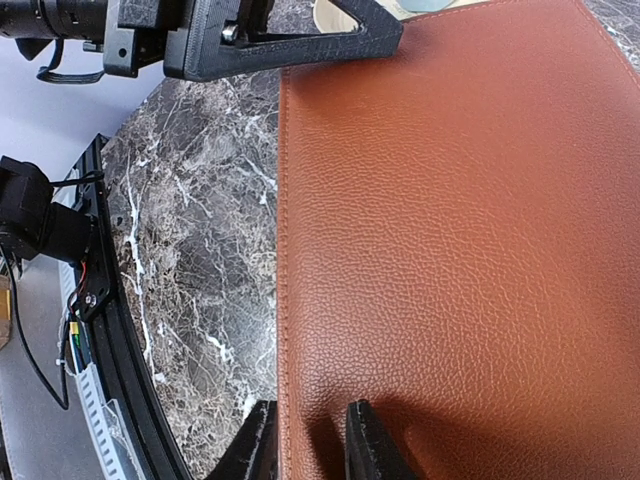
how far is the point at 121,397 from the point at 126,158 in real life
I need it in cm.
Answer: My estimate is 28.8 centimetres.
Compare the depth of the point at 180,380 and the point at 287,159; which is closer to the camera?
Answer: The point at 287,159 is closer.
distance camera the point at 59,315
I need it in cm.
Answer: Maybe 35.9 centimetres.
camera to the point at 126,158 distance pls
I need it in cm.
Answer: 39.0 centimetres.
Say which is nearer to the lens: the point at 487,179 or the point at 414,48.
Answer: I'd say the point at 487,179.
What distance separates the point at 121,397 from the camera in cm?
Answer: Its depth is about 26.6 centimetres.
